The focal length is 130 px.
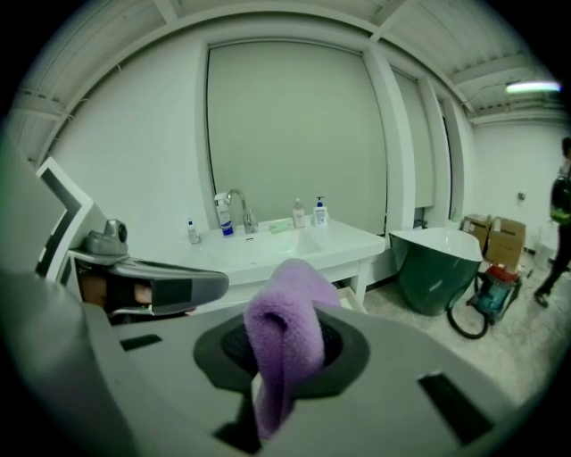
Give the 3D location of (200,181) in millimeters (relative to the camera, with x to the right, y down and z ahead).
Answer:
(-523, -296, 702)

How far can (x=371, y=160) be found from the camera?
1038mm

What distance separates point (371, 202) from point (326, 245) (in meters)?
0.993

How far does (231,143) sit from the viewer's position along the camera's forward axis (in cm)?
81.8

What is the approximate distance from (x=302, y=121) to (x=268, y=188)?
0.588 metres

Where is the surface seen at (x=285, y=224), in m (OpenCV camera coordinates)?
(-0.011, -0.034, 0.742)

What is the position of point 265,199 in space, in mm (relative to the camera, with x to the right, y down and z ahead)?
(-161, -231, 973)

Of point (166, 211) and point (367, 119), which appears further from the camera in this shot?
point (367, 119)

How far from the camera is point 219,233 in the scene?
75.7 cm

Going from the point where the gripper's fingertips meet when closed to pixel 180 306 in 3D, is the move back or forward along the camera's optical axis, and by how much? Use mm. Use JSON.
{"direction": "back", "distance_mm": 24}

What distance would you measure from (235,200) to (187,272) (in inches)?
35.90

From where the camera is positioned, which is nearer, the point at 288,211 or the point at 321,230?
the point at 321,230

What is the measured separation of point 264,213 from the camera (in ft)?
3.285

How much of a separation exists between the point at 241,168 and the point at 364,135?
110.5 centimetres

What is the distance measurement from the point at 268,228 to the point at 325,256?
0.452m

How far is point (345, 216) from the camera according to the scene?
1.139 m

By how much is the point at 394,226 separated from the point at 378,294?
2.265ft

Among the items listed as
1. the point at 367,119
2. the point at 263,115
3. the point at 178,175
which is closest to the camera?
the point at 178,175

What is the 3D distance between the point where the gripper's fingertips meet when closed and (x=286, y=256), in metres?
0.595

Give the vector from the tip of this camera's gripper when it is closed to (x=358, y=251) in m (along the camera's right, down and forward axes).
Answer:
(0.233, 0.013, 0.290)

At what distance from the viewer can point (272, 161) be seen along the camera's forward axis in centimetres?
90.5

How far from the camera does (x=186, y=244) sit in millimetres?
703

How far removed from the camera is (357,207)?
3.737 feet

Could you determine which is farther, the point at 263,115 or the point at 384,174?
the point at 384,174

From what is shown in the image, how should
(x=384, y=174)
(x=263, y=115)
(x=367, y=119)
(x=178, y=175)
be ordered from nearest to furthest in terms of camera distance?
(x=178, y=175) → (x=263, y=115) → (x=367, y=119) → (x=384, y=174)

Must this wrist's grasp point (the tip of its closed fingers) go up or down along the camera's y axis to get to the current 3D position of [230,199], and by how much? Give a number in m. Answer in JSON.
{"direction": "up", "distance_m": 0.200}

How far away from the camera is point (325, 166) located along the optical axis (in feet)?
3.225
